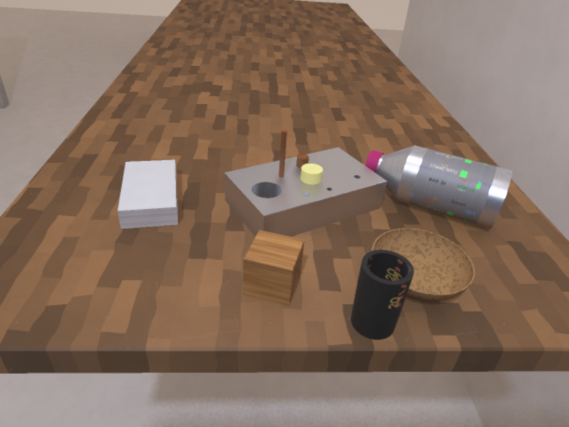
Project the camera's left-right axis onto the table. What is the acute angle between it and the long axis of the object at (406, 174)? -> 27 deg
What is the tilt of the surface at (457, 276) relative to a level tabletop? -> 48 deg
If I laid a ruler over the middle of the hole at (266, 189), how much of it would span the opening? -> 3cm
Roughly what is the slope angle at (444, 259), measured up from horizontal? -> 48 deg
